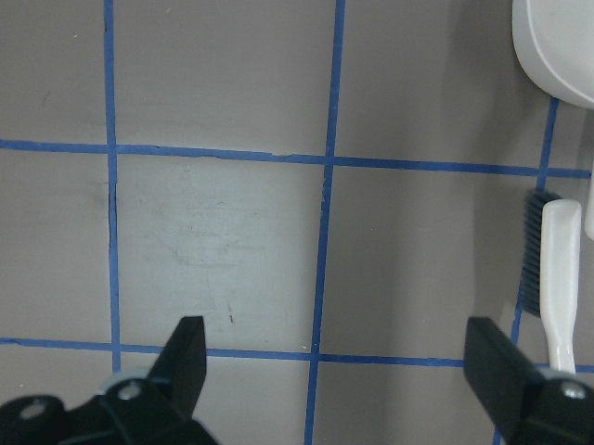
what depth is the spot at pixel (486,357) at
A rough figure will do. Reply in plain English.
Measured from the camera, the spot at pixel (486,357) is 12cm away.
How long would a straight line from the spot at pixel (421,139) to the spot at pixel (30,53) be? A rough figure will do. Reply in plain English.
The spot at pixel (421,139) and the spot at pixel (30,53) sit about 44cm from each other.
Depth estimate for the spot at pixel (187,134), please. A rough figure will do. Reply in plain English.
The z-distance from the camera to the spot at pixel (187,134) is 47cm.
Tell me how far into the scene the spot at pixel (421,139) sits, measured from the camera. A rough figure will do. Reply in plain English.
From the viewpoint of this photo, the spot at pixel (421,139) is 48cm away.
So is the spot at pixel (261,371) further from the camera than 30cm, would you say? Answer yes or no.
yes
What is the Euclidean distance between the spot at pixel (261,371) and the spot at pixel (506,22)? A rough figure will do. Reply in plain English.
The distance of the spot at pixel (261,371) from the spot at pixel (506,22) is about 48cm.
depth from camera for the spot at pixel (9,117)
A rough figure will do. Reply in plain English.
Looking through the camera, the spot at pixel (9,117) is about 47cm away.
